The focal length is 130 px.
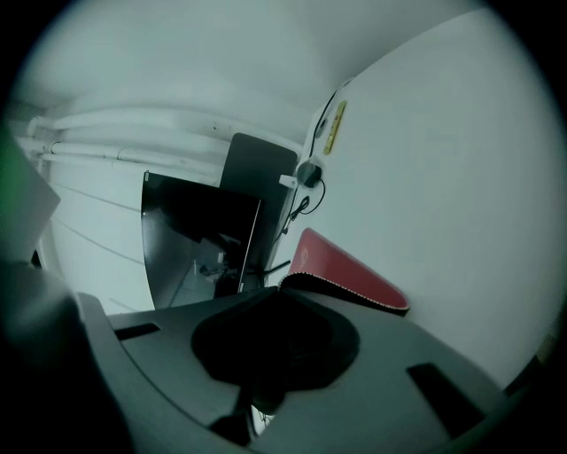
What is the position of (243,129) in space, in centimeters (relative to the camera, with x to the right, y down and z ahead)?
(-14.4, -34.9, 42.5)

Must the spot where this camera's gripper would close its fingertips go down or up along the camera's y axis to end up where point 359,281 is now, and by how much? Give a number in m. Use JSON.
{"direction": "down", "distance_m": 0.024}

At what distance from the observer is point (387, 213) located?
14.2 cm

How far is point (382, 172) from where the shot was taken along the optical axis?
15.7 cm

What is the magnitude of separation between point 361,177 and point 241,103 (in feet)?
1.872

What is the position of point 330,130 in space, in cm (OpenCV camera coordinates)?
(12.5, -23.9, 29.5)

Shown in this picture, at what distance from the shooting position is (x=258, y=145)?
1.382 ft

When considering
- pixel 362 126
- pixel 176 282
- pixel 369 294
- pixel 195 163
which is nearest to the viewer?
pixel 369 294

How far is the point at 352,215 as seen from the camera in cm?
20.0

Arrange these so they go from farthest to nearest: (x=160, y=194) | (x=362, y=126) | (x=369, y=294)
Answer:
1. (x=160, y=194)
2. (x=362, y=126)
3. (x=369, y=294)

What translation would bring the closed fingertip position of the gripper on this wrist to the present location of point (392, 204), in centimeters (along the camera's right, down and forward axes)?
(14.2, -7.7, 3.1)

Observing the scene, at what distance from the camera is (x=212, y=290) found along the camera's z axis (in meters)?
0.423

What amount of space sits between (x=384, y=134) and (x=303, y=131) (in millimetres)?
435

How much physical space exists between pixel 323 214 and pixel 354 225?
0.092 meters

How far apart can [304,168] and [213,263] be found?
15.64 inches

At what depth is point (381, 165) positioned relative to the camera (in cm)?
15.8

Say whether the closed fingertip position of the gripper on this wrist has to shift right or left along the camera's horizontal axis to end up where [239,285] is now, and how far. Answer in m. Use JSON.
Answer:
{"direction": "left", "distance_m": 0.144}

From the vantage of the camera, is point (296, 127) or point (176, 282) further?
point (296, 127)

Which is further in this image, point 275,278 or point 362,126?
point 275,278

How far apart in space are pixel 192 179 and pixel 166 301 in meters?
0.495

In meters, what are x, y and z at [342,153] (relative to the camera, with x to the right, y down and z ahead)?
(0.127, -0.148, 0.251)

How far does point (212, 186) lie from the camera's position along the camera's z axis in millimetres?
328

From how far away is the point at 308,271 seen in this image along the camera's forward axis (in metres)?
0.275

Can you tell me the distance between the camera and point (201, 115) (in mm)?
385

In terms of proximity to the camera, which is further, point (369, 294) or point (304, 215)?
point (304, 215)

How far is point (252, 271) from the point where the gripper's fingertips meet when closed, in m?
0.476

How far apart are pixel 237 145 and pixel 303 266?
1.394 feet
